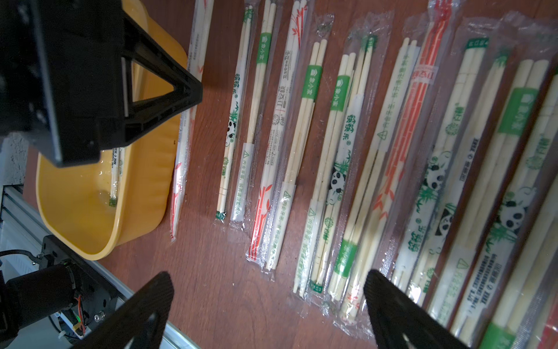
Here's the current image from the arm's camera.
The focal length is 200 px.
1. how much further forward from the jaw tips to the yellow tray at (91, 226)
12 cm
2. Does the end effector have to travel left to line up with the yellow tray? Return a boolean.
true
